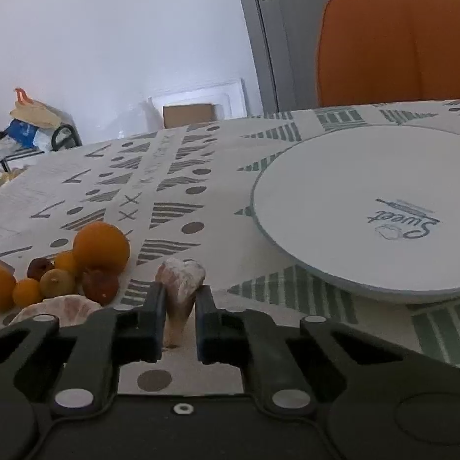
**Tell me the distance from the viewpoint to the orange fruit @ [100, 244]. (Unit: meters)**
Along the camera's viewing axis, the orange fruit @ [100, 244] is 0.253 m out.

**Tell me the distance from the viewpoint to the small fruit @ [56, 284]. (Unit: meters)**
Along the camera's viewing axis, the small fruit @ [56, 284] is 0.247 m out.

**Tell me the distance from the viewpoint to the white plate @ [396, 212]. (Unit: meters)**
Along the camera's viewing axis, the white plate @ [396, 212] is 0.241 m out.

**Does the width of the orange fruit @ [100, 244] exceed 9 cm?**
Nope.

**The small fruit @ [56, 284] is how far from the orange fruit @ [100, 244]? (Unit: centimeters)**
Measured in 3D, the distance from the orange fruit @ [100, 244] to the small fruit @ [56, 284] is 4.3 cm.

